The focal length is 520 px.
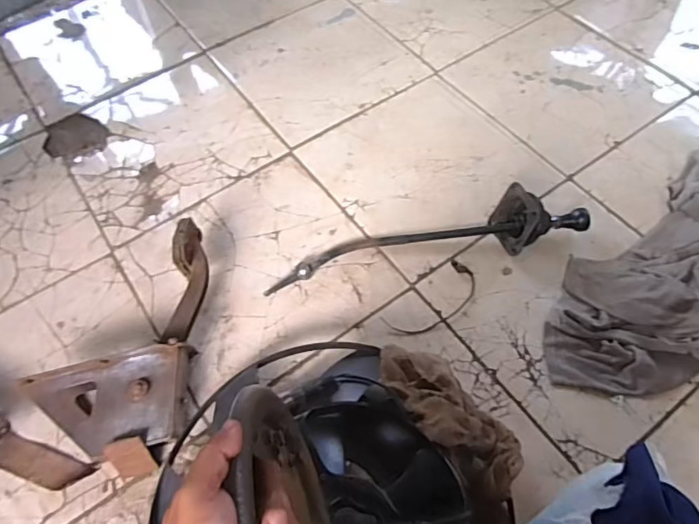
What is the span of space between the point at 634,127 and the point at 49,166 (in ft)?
3.95

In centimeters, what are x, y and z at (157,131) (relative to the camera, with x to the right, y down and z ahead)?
(-41.1, -27.9, 110.7)

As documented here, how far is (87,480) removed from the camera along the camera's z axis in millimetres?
744

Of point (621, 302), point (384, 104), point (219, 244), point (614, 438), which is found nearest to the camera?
point (614, 438)

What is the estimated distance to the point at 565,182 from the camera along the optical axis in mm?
1004

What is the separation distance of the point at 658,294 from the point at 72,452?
918 mm

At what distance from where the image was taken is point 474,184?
1.01m

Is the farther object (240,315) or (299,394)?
(240,315)

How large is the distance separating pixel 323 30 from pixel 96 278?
2.522ft

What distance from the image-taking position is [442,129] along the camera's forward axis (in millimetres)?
1075

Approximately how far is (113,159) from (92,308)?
0.34 meters

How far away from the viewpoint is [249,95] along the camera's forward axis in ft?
3.73

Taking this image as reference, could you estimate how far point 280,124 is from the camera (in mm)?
1103

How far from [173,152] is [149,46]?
34.9 cm

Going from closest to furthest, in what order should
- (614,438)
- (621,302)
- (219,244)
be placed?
(614,438)
(621,302)
(219,244)

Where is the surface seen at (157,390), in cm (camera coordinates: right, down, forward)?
(-27.8, 18.5, 75.7)

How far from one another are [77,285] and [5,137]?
1.415ft

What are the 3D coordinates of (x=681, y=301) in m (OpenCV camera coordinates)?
(0.514, 0.061, 0.792)

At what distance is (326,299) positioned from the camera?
89.8 centimetres

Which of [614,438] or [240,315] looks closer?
[614,438]

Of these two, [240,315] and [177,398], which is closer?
[177,398]

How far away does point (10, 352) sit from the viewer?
854mm

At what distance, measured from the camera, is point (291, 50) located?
1.21 m
